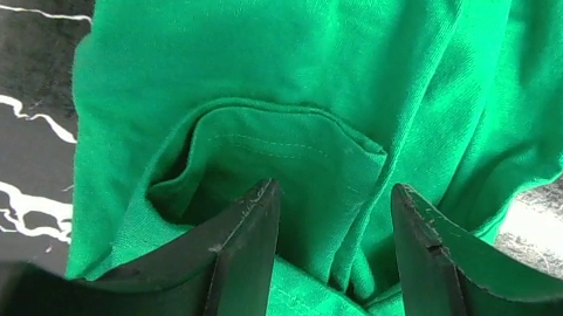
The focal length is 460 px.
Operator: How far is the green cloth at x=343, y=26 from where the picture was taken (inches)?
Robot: Roughly 5.6 inches
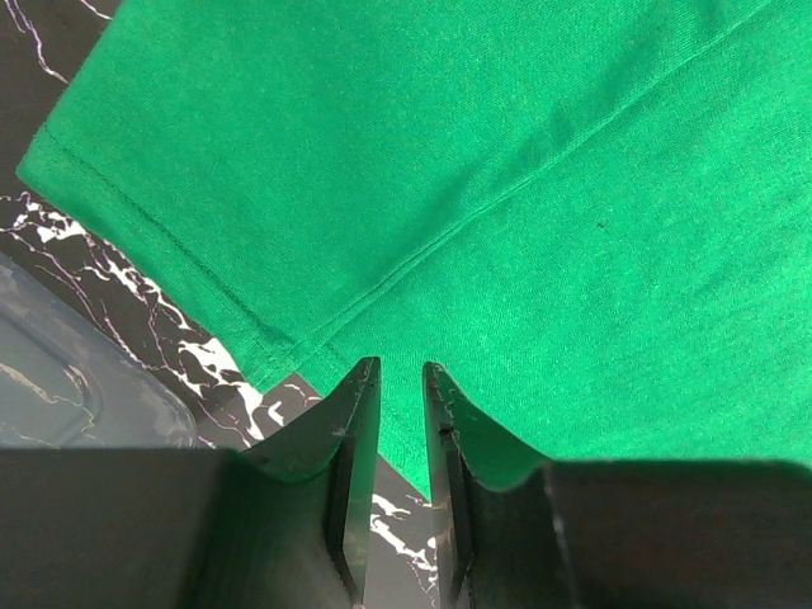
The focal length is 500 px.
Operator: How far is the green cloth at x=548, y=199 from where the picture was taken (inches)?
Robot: Roughly 6.2 inches
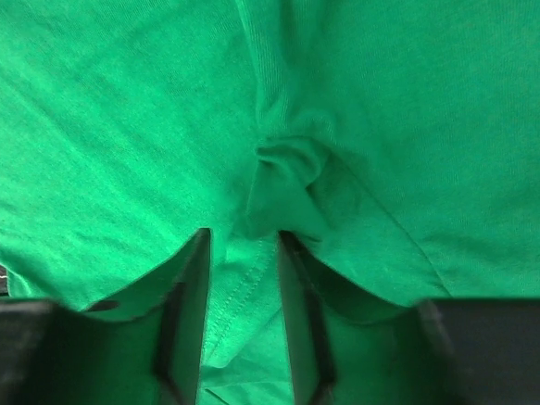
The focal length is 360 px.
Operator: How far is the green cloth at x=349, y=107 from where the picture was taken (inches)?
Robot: Roughly 5.0 inches
